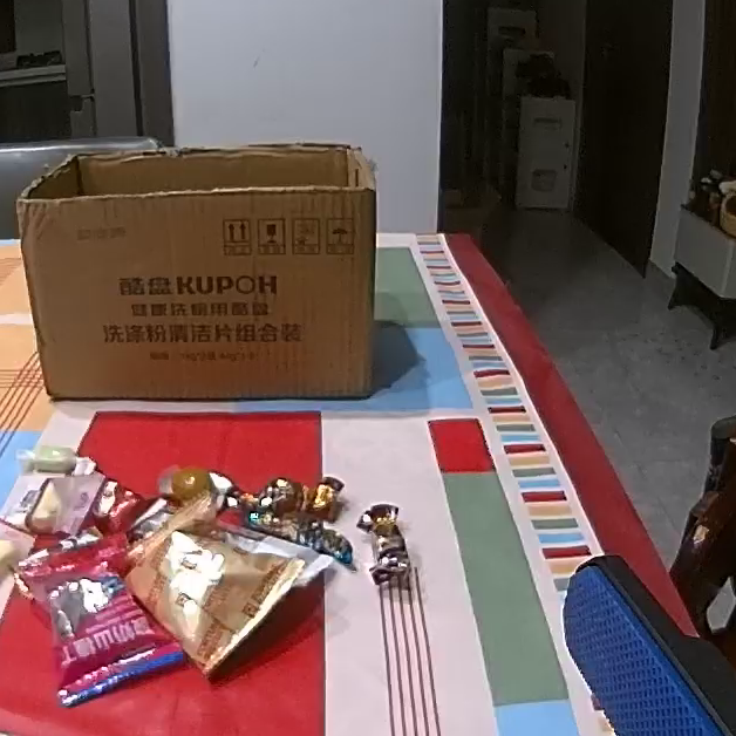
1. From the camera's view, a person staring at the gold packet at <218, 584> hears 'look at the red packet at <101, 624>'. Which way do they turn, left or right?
left
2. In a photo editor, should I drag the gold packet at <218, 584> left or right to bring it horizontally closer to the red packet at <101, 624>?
left
